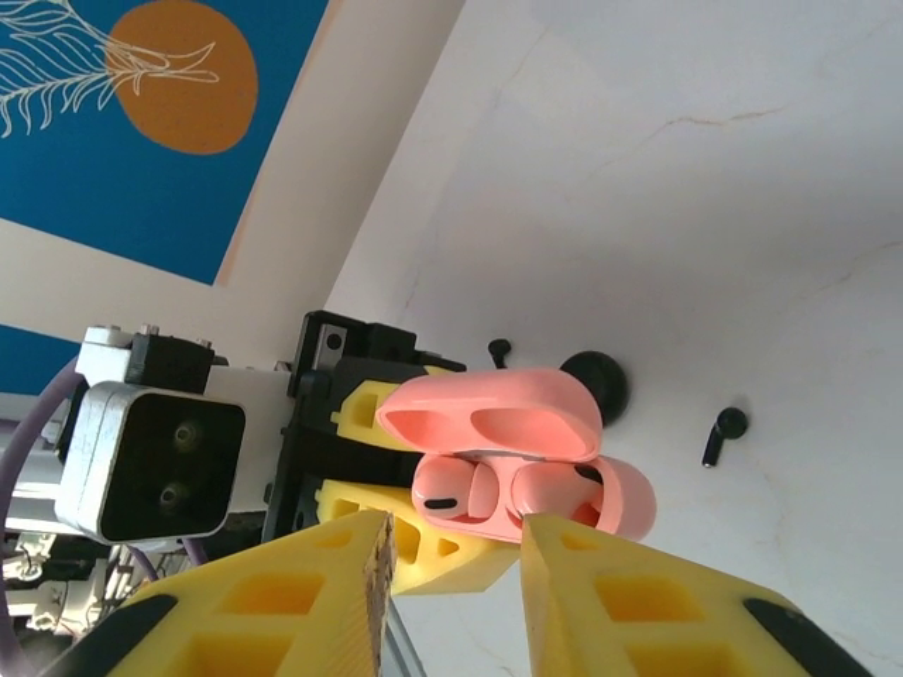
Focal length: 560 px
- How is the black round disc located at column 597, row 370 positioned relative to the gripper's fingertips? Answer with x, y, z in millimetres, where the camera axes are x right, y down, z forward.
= 86, -14, 227
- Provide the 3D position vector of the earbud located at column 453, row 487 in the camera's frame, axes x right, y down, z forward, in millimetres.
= 2, 39, 142
